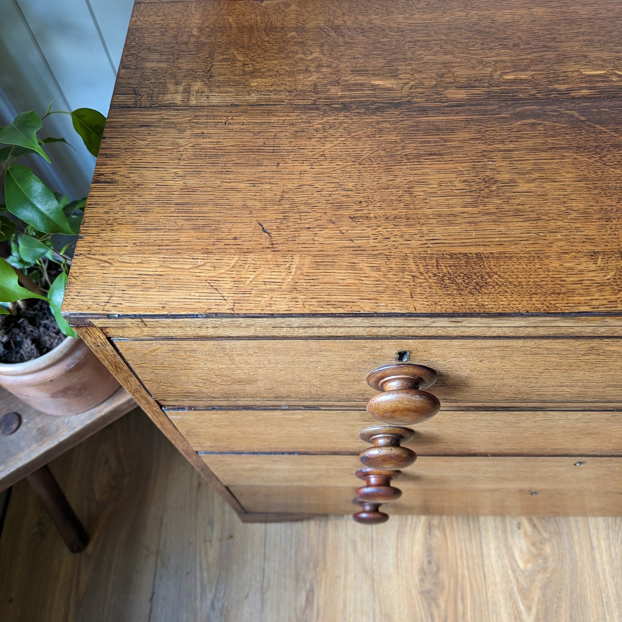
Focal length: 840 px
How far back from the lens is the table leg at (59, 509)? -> 119.4 centimeters
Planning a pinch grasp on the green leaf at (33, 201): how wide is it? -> 4.0 centimeters
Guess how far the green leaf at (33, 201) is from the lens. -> 80.1 centimeters
